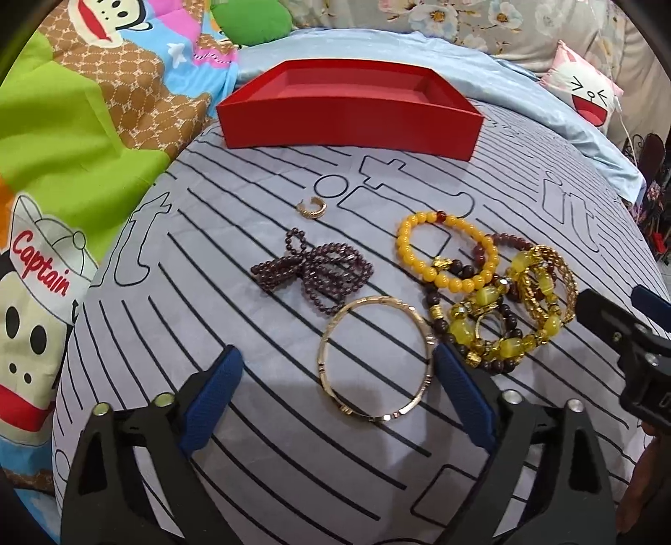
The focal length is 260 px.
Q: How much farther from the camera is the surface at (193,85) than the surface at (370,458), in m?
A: Just about 0.201 metres.
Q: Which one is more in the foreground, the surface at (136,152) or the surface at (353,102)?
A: Closer: the surface at (353,102)
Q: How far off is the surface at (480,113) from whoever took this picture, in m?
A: That's 0.168 metres.
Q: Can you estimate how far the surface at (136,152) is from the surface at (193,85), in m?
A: Around 0.185 metres, point to point.
